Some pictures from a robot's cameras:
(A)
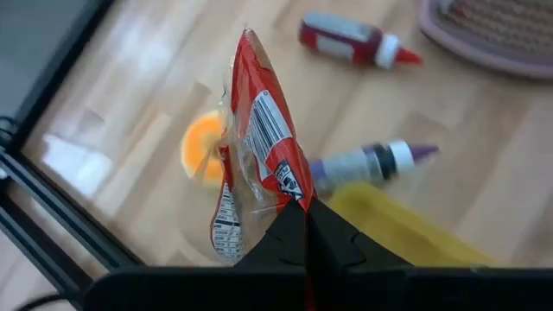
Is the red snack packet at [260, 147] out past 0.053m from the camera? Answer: yes
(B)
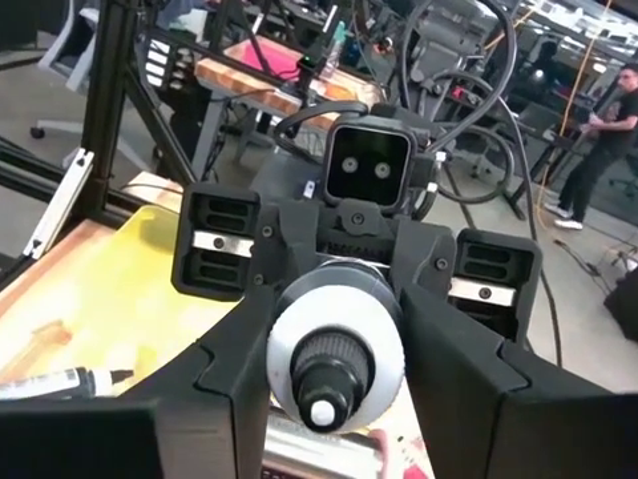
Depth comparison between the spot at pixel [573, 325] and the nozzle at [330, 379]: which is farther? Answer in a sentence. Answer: Checking the spot at pixel [573, 325] against the nozzle at [330, 379], the farther from the camera turns out to be the spot at pixel [573, 325].
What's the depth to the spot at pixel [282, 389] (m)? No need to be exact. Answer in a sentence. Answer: From where the picture was taken, the spot at pixel [282, 389] is about 0.08m away.
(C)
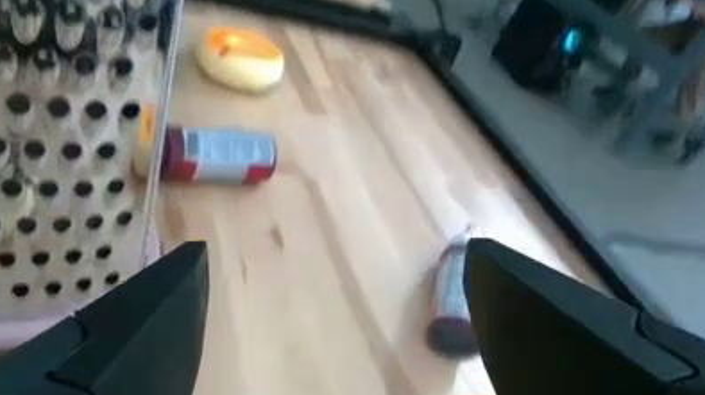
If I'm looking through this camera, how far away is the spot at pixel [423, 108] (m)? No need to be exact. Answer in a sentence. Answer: The distance between the camera and the spot at pixel [423, 108] comes out to 0.64m.
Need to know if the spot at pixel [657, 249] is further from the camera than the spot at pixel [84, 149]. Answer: yes
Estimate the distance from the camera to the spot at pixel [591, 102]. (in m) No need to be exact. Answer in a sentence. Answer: Along the camera's viewing axis, the spot at pixel [591, 102] is 3.77m out.
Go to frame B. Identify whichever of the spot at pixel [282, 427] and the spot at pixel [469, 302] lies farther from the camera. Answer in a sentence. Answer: Between the spot at pixel [282, 427] and the spot at pixel [469, 302], the object deeper in the scene is the spot at pixel [469, 302].
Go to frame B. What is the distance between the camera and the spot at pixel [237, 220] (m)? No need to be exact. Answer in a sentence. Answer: Measured from the camera, the spot at pixel [237, 220] is 0.24m away.
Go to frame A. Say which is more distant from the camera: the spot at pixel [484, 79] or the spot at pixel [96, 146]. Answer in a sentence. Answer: Between the spot at pixel [484, 79] and the spot at pixel [96, 146], the greater distance from the camera belongs to the spot at pixel [96, 146].
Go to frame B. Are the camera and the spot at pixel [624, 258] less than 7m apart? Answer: yes
